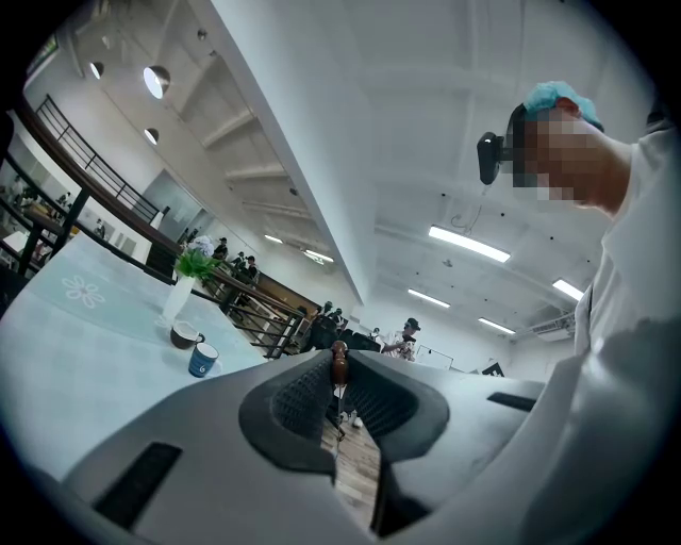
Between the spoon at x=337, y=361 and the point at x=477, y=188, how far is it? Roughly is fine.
10 ft

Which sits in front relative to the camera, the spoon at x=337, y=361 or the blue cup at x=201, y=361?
the spoon

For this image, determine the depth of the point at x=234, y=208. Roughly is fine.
17 ft

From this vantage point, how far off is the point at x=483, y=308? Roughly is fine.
13 ft

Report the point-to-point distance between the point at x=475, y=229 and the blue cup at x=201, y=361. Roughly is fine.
12 ft

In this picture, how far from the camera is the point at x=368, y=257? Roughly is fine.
13 ft

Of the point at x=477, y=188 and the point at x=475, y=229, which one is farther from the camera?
the point at x=475, y=229

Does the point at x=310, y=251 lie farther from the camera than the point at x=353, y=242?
yep

